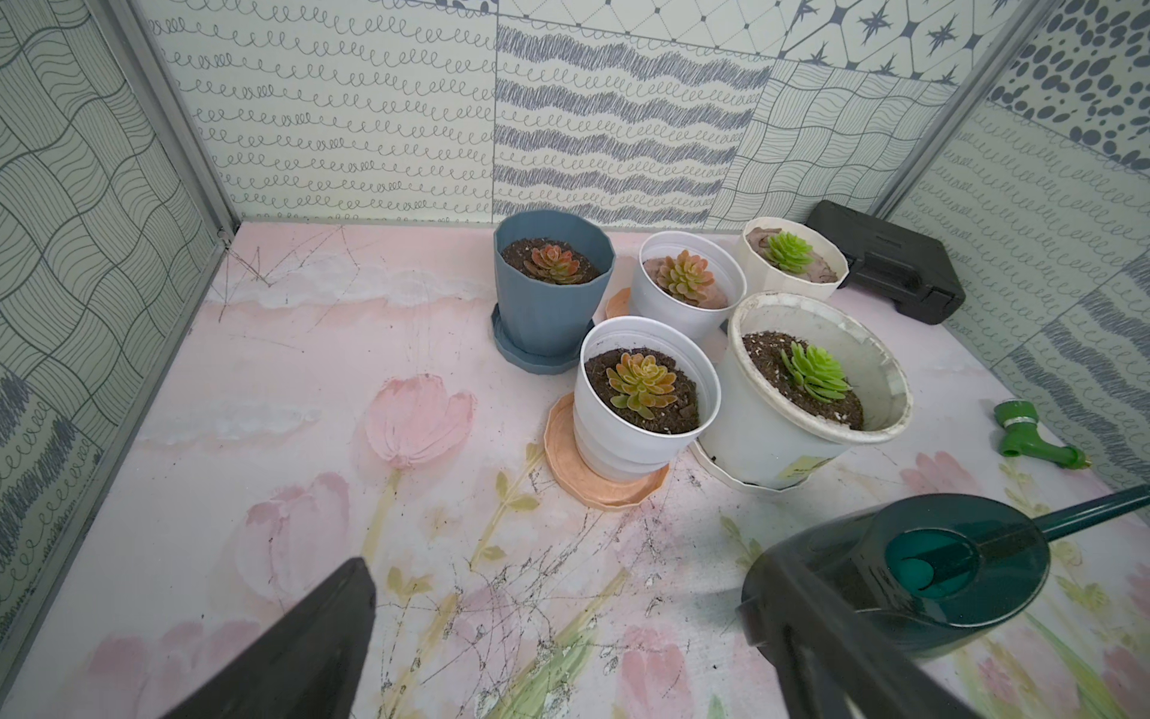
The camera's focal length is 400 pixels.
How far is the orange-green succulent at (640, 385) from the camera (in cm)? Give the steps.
Physical size ≈ 5.2 cm
Edges: (618, 363), (661, 407)
Apparent size = √((661 − 618)² + (407 − 363)²) = 62 px
Distance from the camera = focal length × physical size / apparent size = 400 × 5.2 / 62 = 33.5 cm
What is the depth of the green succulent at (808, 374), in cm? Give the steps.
Physical size ≈ 4.6 cm
Edges: (794, 382), (835, 360)
Apparent size = √((835 − 794)² + (382 − 360)²) = 47 px
Distance from the camera = focal length × physical size / apparent size = 400 × 4.6 / 47 = 39.1 cm
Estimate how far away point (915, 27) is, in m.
0.614
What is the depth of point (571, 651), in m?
0.321
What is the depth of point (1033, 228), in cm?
64.0
